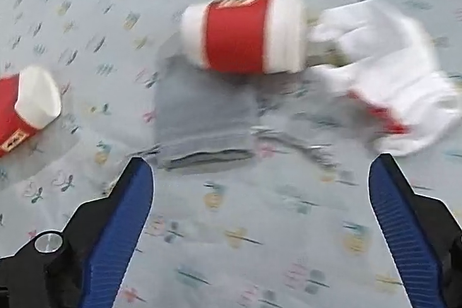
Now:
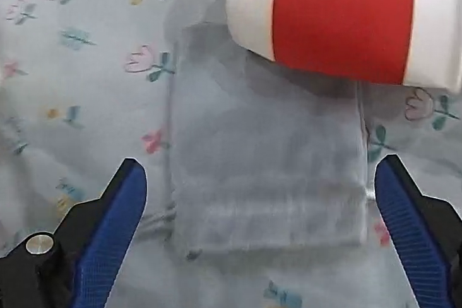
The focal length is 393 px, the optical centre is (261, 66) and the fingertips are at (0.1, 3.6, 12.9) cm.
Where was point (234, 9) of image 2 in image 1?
[186, 45]
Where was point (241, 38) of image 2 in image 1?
[191, 58]
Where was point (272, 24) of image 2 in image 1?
[206, 50]
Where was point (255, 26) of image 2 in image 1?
[197, 52]
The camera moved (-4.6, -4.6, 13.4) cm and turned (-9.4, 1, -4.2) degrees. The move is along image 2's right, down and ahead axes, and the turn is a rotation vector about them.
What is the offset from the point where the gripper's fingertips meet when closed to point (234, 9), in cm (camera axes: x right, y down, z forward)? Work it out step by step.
In image 1: (186, 45)
Lens distortion: small
Corrected for the turn = (186, 45) rotated by (9.4, -1, 4.2) degrees = (181, -27)
Parallax in x = 181 - 234 = -53 px
Pixels from centre = 181 - 261 = -80 px
Depth = (focal length × move right - pixels from centre × move ahead) / parallax = (393 × (-4.6) - (-80) × 13.4) / (-53) = (-1807.8 - (-1072)) / (-53) = -735.8 / (-53) = 13.9 cm
Right of the camera = (x - centre x) × depth / focal length = (234 - 261) × 13.9 / 393 = -1.0 cm
Down from the camera = (y - centre y) × depth / focal length = (9 - 66) × 13.9 / 393 = -2.0 cm
From the fingertips = (right, down, depth) - fingertips = (-1.0, -2.0, 13.9) - (0.1, 3.6, 12.9) = (-1.1, -5.6, 1.0) cm
Is that point where the fingertips would close? no
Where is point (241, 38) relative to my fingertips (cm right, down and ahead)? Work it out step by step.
In image 1: (191, 58)
Lens distortion: small
Corrected for the turn = (191, 58) rotated by (9.4, -1, 4.2) degrees = (186, -13)
Parallax in x = 186 - 241 = -55 px
Pixels from centre = 186 - 261 = -75 px
Depth = (focal length × move right - pixels from centre × move ahead) / parallax = (393 × (-4.6) - (-75) × 13.4) / (-55) = (-1807.8 - (-1005)) / (-55) = -802.8 / (-55) = 14.6 cm
Right of the camera = (x - centre x) × depth / focal length = (241 - 261) × 14.6 / 393 = -0.7 cm
Down from the camera = (y - centre y) × depth / focal length = (38 - 66) × 14.6 / 393 = -1.0 cm
From the fingertips = (right, down, depth) - fingertips = (-0.7, -1.0, 14.6) - (0.1, 3.6, 12.9) = (-0.8, -4.6, 1.7) cm
Is that point where the fingertips would close? no
